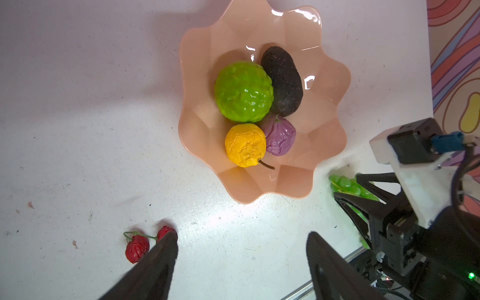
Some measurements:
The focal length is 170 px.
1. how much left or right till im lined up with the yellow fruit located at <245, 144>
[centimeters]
Right 0.8 cm
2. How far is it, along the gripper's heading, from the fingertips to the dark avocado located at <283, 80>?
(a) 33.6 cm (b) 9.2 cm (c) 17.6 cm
(c)
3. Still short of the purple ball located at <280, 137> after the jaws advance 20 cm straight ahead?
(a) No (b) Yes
(a)
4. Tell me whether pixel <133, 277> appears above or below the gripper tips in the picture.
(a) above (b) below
(b)
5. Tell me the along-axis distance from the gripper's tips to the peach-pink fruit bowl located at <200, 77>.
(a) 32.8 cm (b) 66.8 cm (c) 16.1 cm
(c)
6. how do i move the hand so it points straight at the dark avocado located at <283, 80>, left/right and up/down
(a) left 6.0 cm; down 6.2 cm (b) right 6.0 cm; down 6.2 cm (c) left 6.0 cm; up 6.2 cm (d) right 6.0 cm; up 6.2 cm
(d)
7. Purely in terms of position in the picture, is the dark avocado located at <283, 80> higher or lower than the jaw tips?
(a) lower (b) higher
(b)
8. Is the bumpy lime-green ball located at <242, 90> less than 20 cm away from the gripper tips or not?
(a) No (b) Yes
(b)
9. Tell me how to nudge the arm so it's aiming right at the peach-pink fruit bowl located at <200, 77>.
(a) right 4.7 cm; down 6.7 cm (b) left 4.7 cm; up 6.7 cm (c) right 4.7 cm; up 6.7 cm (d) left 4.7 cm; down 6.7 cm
(b)
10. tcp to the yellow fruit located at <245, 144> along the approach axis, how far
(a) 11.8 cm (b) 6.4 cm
(a)
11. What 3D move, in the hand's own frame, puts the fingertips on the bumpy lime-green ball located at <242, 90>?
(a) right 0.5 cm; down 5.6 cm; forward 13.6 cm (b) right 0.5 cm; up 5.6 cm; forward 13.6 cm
(b)
